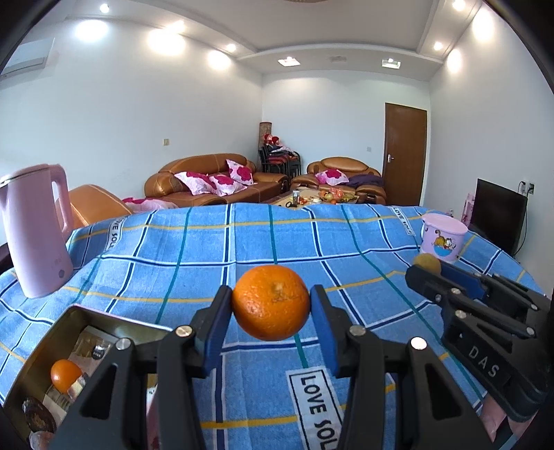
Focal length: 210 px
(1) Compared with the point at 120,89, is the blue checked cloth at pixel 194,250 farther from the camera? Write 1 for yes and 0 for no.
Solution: 0
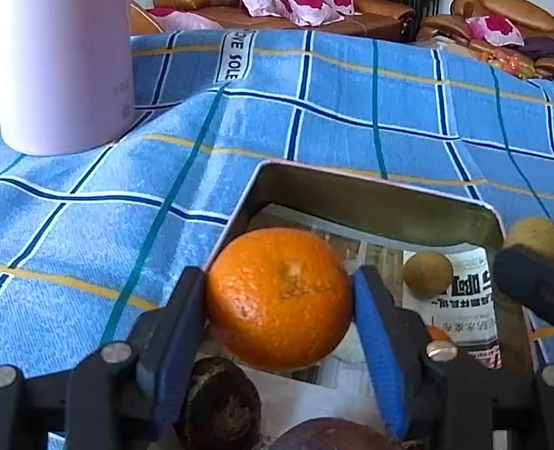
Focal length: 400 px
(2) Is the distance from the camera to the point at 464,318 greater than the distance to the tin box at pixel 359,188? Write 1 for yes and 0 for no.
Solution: 0
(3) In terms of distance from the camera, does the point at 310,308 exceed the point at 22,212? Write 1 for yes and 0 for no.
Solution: 0
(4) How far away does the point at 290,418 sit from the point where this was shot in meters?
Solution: Approx. 0.160 m.
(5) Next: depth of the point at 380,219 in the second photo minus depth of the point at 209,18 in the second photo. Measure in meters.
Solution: Approx. -1.624 m.
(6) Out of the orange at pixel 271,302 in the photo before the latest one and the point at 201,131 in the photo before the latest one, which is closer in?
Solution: The orange at pixel 271,302 in the photo before the latest one.
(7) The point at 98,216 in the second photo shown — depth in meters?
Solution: Approx. 0.239 m.
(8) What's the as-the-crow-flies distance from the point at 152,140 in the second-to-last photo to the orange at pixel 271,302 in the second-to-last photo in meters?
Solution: Approx. 2.710 m.
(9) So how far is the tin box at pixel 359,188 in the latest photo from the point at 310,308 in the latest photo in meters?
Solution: Approx. 0.139 m.
